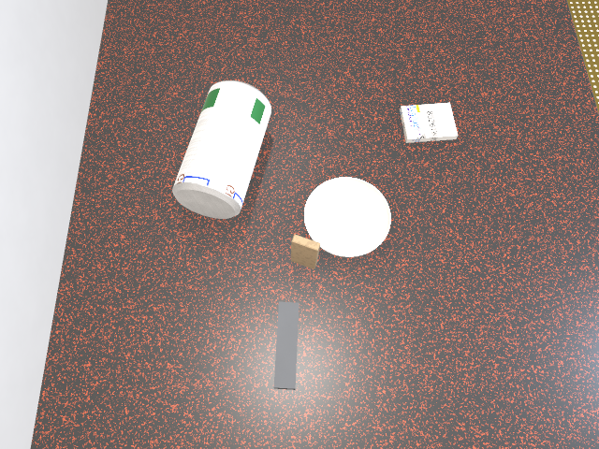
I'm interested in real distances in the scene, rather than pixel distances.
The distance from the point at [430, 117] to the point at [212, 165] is 9.5 inches.
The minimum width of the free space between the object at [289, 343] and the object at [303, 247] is 1.5 inches.
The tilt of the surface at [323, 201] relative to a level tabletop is 42 degrees.
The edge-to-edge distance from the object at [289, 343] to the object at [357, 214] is 2.1 inches.
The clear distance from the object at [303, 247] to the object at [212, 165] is 2.4 inches.
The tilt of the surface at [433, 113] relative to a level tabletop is 0 degrees.
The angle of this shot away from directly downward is 22 degrees.
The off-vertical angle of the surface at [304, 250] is 1 degree.
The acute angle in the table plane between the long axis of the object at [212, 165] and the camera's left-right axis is 76 degrees.
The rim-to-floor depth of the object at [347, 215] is 0.8 inches.
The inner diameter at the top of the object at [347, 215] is 3.1 inches.
